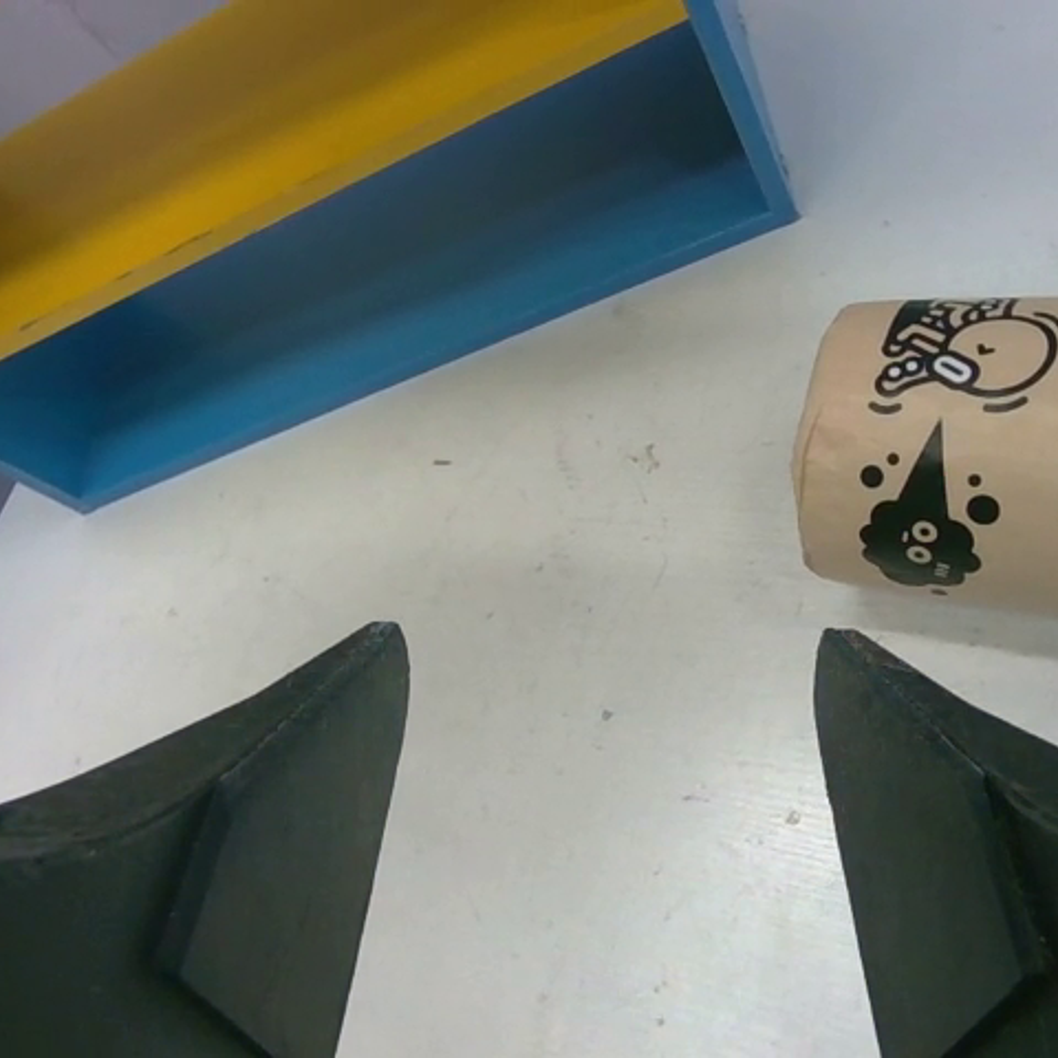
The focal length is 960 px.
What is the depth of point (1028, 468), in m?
0.29
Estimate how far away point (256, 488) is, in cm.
58.4
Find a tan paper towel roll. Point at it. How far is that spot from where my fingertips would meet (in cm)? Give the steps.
Where the fingertips would meet: pixel (608, 645), depth ≈ 14.9 cm
Tan paper towel roll: pixel (995, 435), depth ≈ 29.4 cm
Ahead = object depth − fingertip depth = 29.4 − 14.9 = 14.5 cm
Right of the fingertips ≈ 11.6 cm
Down from the fingertips ≈ -4.7 cm
Total distance = √(ahead² + right² + down²) = √(14.5² + 11.6² + (-4.7)²) = 19.2 cm
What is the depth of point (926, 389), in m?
0.31
